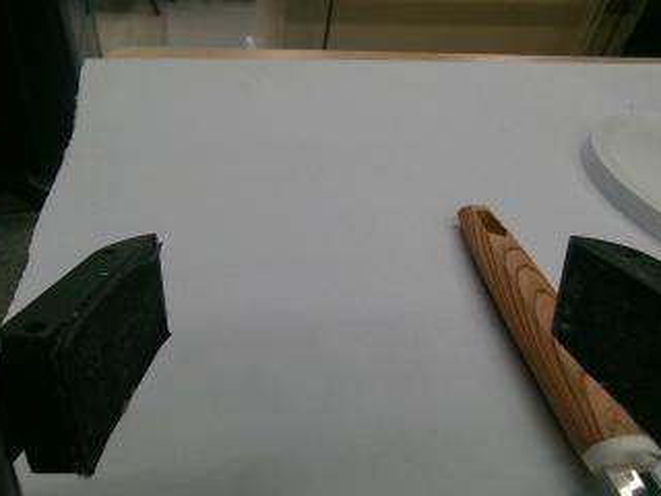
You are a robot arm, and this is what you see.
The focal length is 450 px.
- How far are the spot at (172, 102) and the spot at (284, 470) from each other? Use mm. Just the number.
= 254
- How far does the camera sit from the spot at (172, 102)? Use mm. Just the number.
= 298
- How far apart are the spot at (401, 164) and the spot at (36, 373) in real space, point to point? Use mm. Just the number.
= 229
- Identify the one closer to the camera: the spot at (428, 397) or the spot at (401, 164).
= spot at (428, 397)
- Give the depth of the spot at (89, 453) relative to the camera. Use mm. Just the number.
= 66
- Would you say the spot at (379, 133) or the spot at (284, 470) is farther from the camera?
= spot at (379, 133)
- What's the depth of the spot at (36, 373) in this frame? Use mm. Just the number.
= 60
